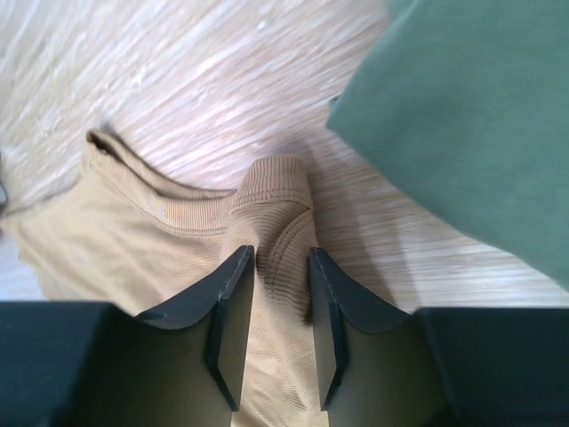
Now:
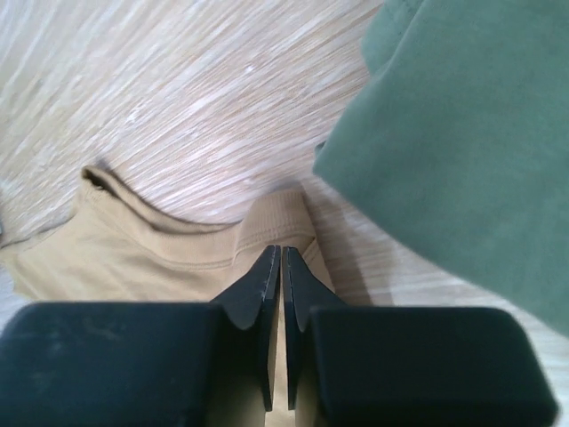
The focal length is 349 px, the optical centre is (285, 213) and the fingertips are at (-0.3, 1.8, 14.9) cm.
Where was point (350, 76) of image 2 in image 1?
[369, 31]
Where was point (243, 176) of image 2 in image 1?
[251, 140]
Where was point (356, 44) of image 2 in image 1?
out of view
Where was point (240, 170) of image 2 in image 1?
[248, 133]
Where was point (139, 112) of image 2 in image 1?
[145, 72]
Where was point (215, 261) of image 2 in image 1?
[219, 228]
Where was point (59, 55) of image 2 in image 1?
[63, 12]
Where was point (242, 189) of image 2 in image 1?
[249, 154]
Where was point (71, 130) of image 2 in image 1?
[75, 92]
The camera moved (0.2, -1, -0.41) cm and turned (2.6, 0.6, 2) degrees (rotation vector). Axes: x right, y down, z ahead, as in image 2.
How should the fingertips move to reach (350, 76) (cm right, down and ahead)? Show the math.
Match in image 1: (369, 31)
Lens distortion: small
With the camera's turn undone = (369, 31) rotated by (-2.6, -0.6, -2) degrees = (357, 48)
Shift in y = 48 - 76 = -28 px
Pixels from centre = 48 - 213 = -165 px
Depth = (focal length * move down - pixels from centre * move ahead) / shift = (349 * (-1) - (-165) * (-0.41)) / (-28) = (-349 - 67.65) / (-28) = -416.65 / (-28) = 14.9 cm
Right of the camera = (x - centre x) * depth / focal length = (350 - 285) * 14.9 / 349 = 2.8 cm
Down from the camera = (y - centre y) * depth / focal length = (76 - 213) * 14.9 / 349 = -5.8 cm
Offset = (right, down, depth) - fingertips = (2.8, -5.8, 14.9) - (-0.3, 1.8, 14.9) = (3.1, -7.6, 0.0) cm
Between the fingers? no
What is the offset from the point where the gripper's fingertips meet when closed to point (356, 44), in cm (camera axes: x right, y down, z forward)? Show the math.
Match in image 1: out of view, so can't triangulate
Depth ≈ 13.7 cm
Right of the camera = (x - centre x) * depth / focal length = (356 - 285) * 13.7 / 349 = 2.8 cm
Down from the camera = (y - centre y) * depth / focal length = (44 - 213) * 13.7 / 349 = -6.6 cm
Offset = (right, down, depth) - fingertips = (2.8, -6.6, 13.7) - (-0.3, 1.8, 14.9) = (3.1, -8.4, -1.2) cm
Between the fingers? no
